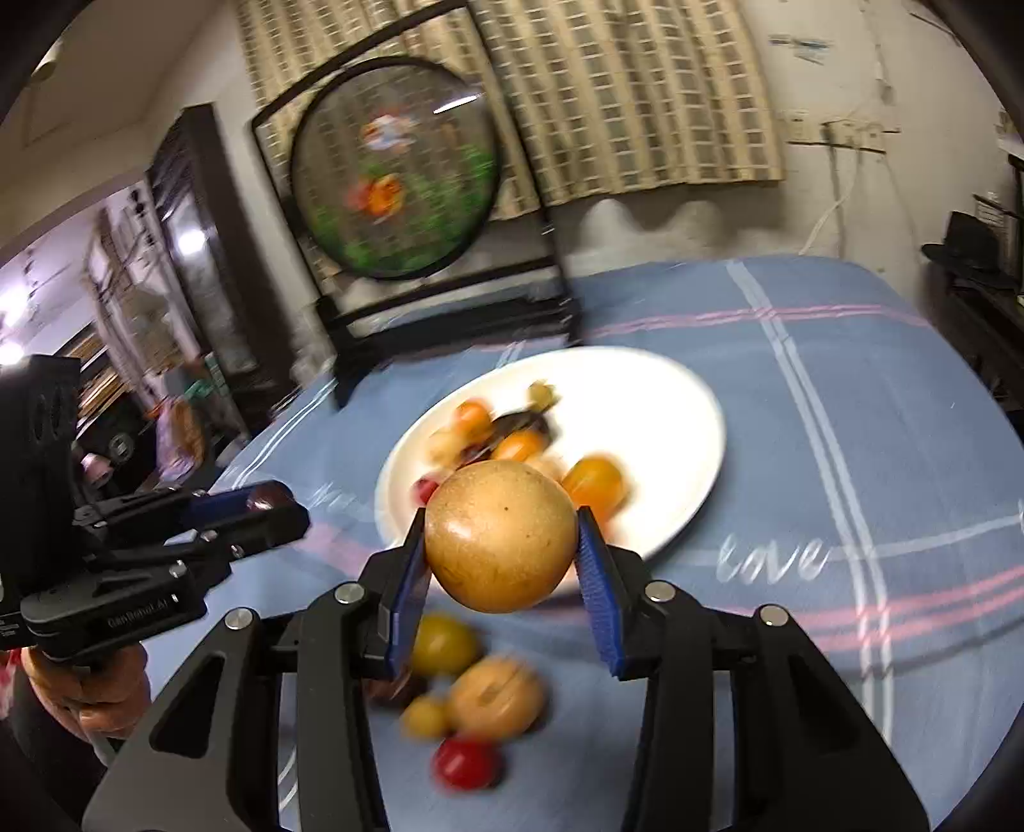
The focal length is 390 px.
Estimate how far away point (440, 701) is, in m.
0.160
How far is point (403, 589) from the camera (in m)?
0.080
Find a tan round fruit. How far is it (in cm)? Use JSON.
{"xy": [499, 536], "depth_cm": 9.9}
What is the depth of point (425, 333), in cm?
51.7
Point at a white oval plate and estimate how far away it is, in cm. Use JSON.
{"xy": [634, 406], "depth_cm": 30.9}
